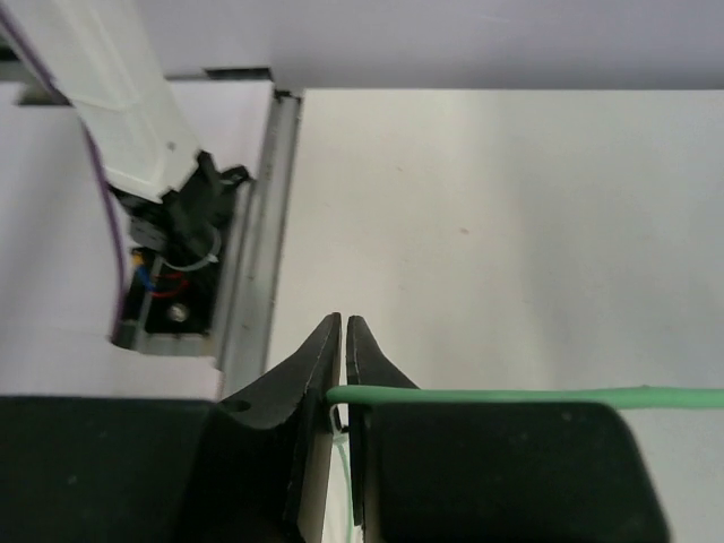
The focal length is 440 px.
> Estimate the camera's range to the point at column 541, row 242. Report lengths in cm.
Around 49.8 centimetres.
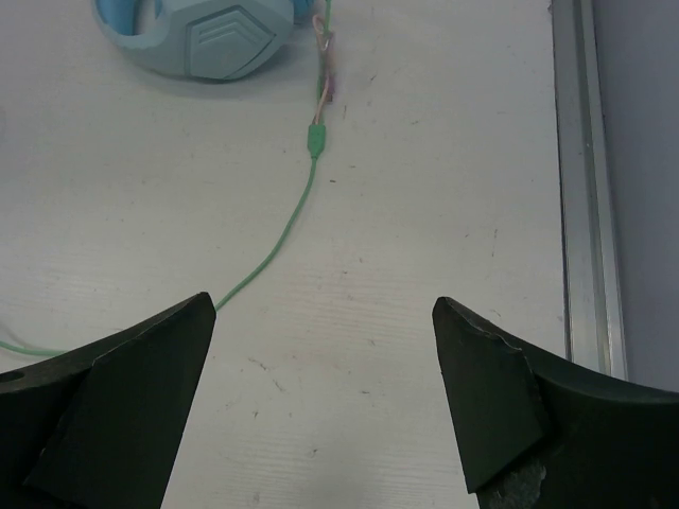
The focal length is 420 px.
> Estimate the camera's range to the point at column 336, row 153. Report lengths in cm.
Around 36.1 centimetres.
